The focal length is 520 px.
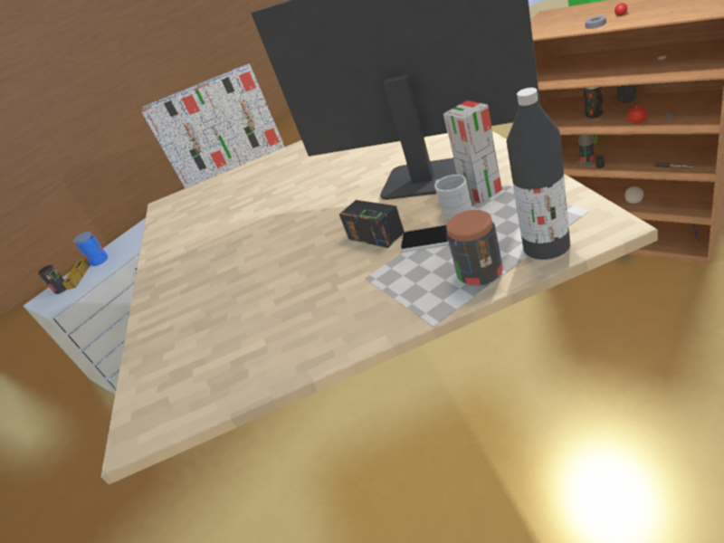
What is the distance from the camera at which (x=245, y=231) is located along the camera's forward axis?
1475mm

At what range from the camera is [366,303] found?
3.459 ft

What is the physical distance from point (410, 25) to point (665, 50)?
122.3 centimetres

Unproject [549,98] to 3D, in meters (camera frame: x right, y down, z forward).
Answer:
(0.810, -0.747, 2.263)

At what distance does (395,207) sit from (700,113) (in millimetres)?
1315

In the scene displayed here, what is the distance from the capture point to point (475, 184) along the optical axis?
118.4 centimetres

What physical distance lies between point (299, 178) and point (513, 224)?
2.534ft

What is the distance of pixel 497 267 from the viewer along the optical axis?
97.3cm

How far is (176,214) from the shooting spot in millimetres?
1728

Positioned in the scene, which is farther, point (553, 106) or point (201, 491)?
point (553, 106)

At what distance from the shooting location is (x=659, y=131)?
178.8cm

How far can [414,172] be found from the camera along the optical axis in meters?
1.350

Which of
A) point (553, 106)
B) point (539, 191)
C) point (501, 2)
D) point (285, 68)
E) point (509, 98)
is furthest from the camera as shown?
point (553, 106)

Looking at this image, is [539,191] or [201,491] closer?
[539,191]

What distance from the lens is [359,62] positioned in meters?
1.233

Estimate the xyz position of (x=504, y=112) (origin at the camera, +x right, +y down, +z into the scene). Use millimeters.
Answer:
(329, -367, 1212)

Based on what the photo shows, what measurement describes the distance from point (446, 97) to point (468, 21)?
172 millimetres

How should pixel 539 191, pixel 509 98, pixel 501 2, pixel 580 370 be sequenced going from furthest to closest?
pixel 580 370 > pixel 509 98 > pixel 501 2 > pixel 539 191

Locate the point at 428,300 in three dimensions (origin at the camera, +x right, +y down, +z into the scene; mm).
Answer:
(127, 56, 1001)

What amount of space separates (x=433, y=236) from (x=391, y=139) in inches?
13.00

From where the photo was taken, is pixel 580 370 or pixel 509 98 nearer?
pixel 509 98

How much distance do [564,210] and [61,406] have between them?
251.8cm

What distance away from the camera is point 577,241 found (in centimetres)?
100.7
